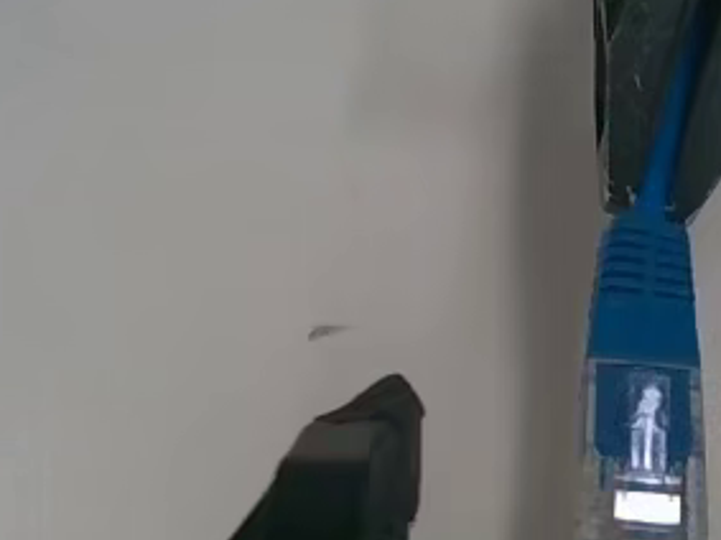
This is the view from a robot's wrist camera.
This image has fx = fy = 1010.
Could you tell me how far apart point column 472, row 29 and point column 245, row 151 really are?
5.9 centimetres.
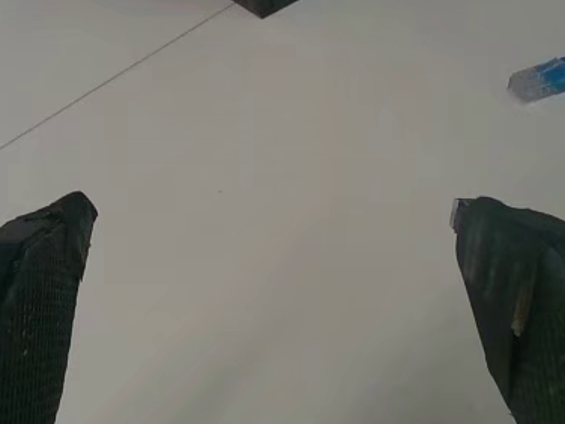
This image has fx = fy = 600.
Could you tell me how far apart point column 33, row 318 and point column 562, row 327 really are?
6.5 centimetres.
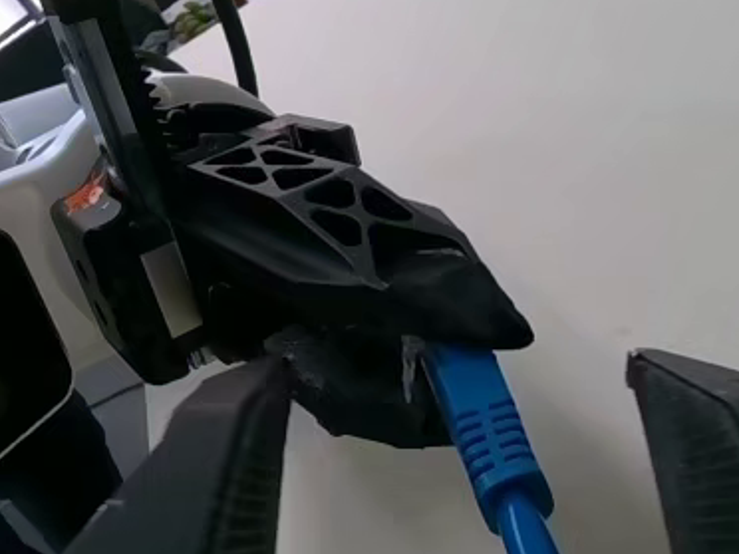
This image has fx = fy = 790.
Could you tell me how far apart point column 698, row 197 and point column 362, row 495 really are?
14.2 centimetres.
